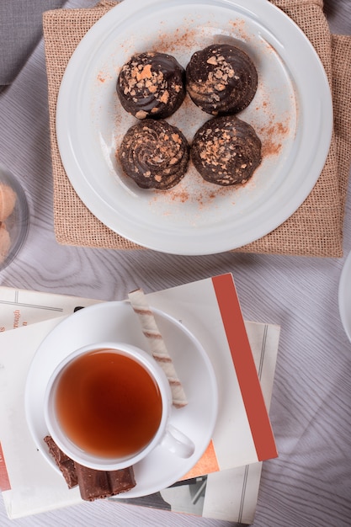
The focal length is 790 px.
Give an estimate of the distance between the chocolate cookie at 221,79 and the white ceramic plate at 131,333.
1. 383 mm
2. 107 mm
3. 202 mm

3. 202 mm

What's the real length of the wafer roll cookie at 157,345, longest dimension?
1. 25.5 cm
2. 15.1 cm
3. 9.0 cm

3. 9.0 cm

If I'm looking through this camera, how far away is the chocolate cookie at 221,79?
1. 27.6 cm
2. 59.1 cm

2. 59.1 cm

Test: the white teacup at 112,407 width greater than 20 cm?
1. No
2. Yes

1. No

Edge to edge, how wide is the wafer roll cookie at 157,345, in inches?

0.4 in.

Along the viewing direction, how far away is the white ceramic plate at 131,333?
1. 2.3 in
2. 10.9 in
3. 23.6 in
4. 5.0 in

3. 23.6 in

